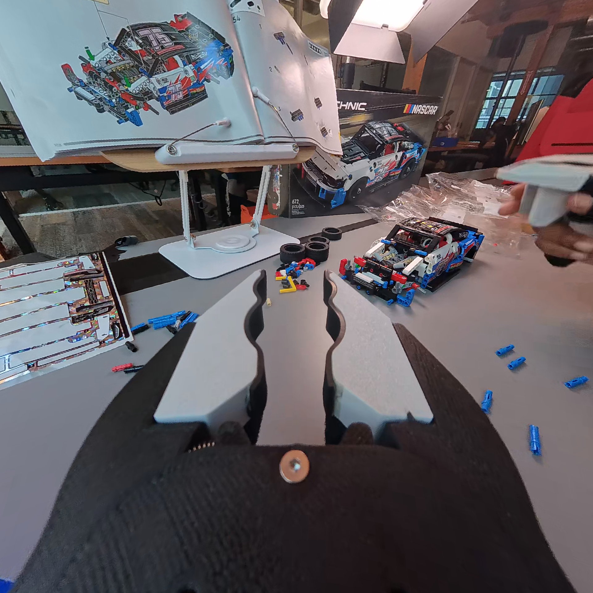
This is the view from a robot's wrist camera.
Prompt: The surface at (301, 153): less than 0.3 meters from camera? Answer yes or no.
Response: no

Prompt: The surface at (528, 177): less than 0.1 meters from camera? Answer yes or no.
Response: no

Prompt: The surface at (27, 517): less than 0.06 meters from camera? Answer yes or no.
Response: no

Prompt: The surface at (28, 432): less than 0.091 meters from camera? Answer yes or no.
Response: no

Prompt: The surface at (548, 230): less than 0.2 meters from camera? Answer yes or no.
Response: no

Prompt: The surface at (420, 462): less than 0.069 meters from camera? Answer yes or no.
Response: yes

